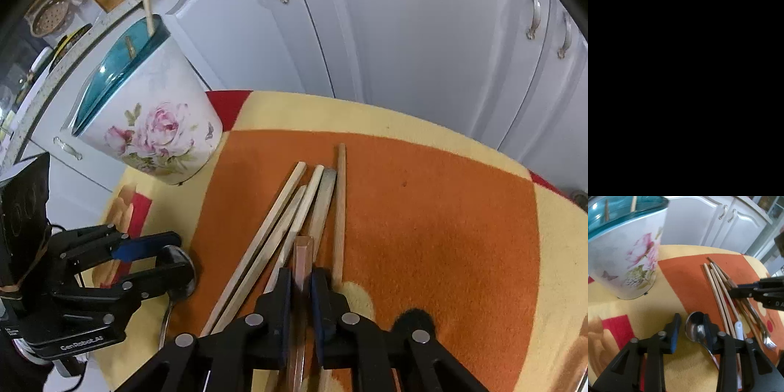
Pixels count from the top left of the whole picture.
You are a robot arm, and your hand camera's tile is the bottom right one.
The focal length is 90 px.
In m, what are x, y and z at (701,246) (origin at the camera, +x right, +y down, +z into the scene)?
(0.037, -0.123, 0.216)

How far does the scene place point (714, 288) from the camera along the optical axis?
0.157m

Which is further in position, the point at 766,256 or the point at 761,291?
the point at 766,256

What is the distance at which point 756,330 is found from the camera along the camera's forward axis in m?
0.138

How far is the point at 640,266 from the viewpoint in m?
0.081

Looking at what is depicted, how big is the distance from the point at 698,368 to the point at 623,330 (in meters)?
0.117

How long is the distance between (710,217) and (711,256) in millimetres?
368

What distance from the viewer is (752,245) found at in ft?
2.116

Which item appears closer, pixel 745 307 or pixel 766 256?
pixel 745 307

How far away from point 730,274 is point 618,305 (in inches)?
8.92

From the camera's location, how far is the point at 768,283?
4.80 inches

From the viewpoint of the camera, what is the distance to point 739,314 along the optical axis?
0.148m

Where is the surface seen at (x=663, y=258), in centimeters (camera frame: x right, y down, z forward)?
(-4.5, -7.0, 17.3)

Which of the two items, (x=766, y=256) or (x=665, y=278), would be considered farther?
(x=766, y=256)

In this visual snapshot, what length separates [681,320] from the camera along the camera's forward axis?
4.99 inches

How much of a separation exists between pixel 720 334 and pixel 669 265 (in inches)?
5.63

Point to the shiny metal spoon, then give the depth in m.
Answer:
(695, 327), 0.111 m

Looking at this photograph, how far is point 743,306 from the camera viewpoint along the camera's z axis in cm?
15.4
